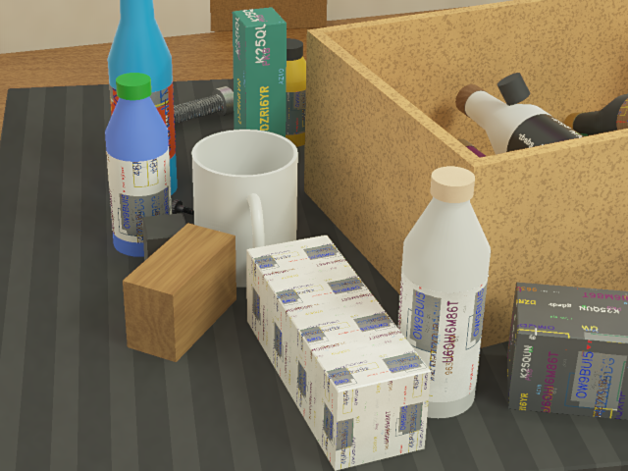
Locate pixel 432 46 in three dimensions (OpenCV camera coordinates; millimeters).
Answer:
(115, -184, 1172)

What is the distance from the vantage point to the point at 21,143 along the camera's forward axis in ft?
4.21

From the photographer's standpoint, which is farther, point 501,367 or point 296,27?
point 296,27

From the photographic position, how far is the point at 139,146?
1.03 meters

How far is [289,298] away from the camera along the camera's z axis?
0.91 metres

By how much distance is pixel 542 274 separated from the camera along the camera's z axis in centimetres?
96.8

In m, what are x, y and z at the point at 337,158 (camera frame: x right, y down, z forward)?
(0.021, -0.071, 1.113)

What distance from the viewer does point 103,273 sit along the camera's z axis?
1.06 m

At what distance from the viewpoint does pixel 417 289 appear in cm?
85.3

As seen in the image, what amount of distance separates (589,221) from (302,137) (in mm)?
411

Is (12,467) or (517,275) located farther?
(517,275)

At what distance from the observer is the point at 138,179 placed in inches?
41.35

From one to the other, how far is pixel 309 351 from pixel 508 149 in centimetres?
32.8

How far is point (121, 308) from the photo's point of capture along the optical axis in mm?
1018

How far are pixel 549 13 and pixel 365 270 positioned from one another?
13.65 inches

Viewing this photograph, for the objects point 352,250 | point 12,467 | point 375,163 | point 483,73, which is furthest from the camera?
point 483,73

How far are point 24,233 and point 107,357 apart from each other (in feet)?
0.72

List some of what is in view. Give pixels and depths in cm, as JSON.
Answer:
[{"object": "cap", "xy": [513, 88], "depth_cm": 109.9}, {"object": "bolt", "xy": [206, 105], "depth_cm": 132.9}]
